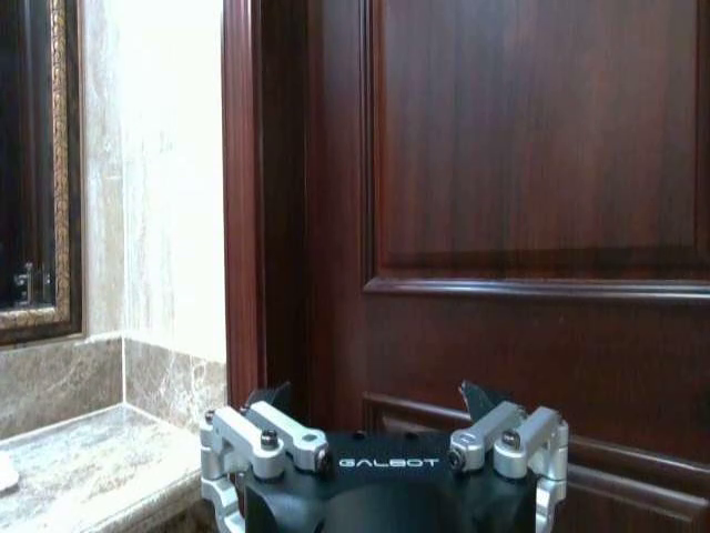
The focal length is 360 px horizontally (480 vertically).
Which is closer to the camera if you compare pixel (210, 104) and the door near (533, 167)?
1) the door near (533, 167)
2) pixel (210, 104)
1) the door near (533, 167)
In this picture, how far from the camera is pixel (93, 99)?
1) 18 in
2) 30 in
2) 30 in
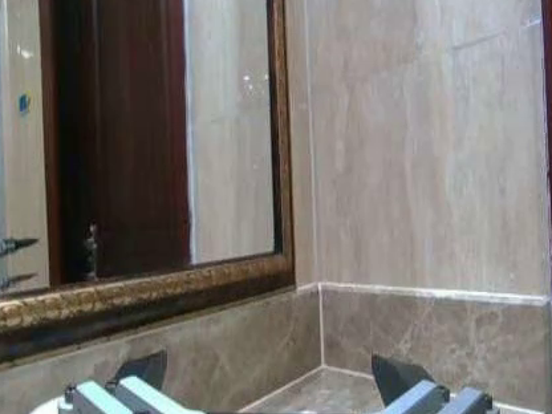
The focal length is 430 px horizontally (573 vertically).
Which is closer to the camera if you compare pixel (153, 117) and pixel (353, 94)?
1) pixel (153, 117)
2) pixel (353, 94)
2) pixel (353, 94)
In this picture, how far from the camera is pixel (48, 264)?
1) 142 in
2) 91 in
3) 58 in
4) 37 in
3) 58 in
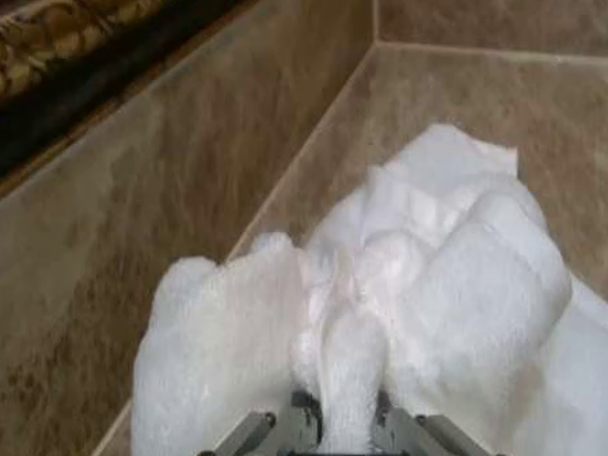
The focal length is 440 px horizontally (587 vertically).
Which is closer to the camera if you compare pixel (159, 193) and the white towel near (460, 295)?
1) pixel (159, 193)
2) the white towel near (460, 295)
2) the white towel near (460, 295)
In this picture, how far from the camera is pixel (73, 200)?
1) 9 in
2) 6 in
3) 4 in
1) 9 in
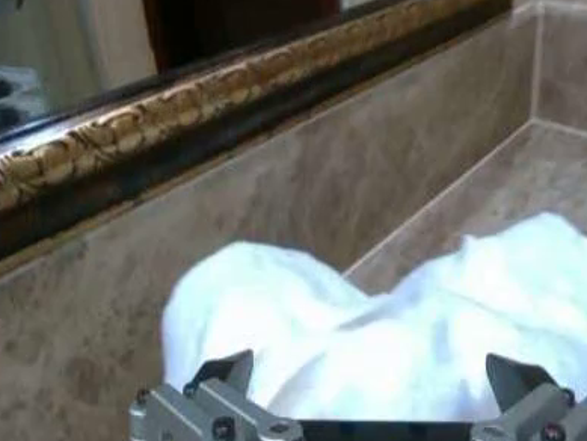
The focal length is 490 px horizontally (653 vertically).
Which is closer to the camera if you compare pixel (501, 145) and pixel (115, 349)?
1) pixel (501, 145)
2) pixel (115, 349)
2) pixel (115, 349)
In this picture, how far from the camera is pixel (198, 18)?
1) 114 in
2) 26 in
3) 240 in
4) 54 in
4) 54 in
